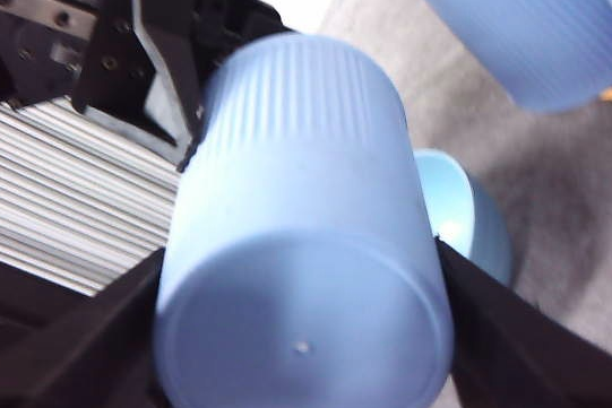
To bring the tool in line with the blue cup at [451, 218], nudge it right.
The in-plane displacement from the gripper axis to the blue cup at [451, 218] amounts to 0.090 m right and 0.080 m down.
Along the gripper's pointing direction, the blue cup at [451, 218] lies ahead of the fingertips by 0.160 m.
